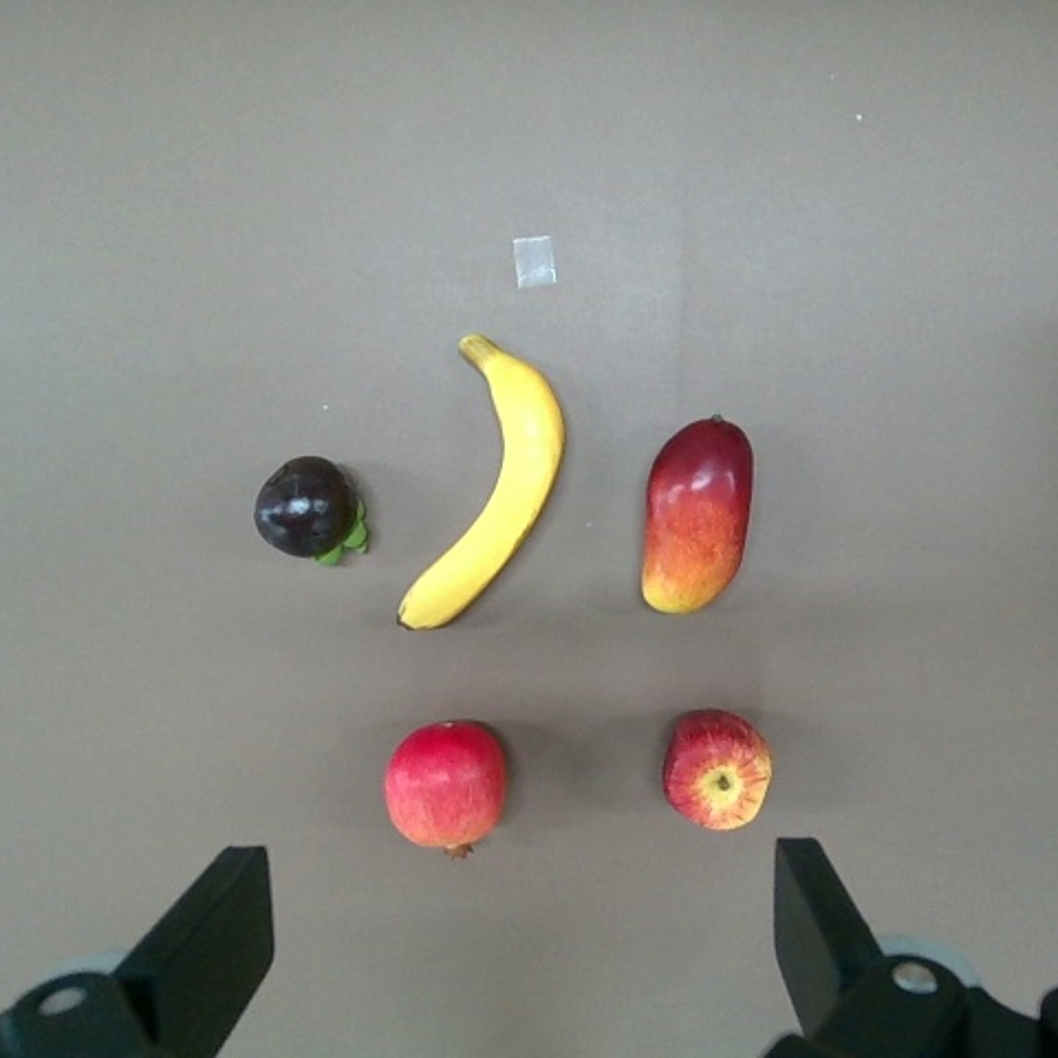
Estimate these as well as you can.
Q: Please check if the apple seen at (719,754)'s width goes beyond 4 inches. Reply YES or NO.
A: NO.
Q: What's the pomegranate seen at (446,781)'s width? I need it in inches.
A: Around 2.8 inches, I'd say.
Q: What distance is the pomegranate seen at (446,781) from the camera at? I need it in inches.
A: Maybe 20.4 inches.
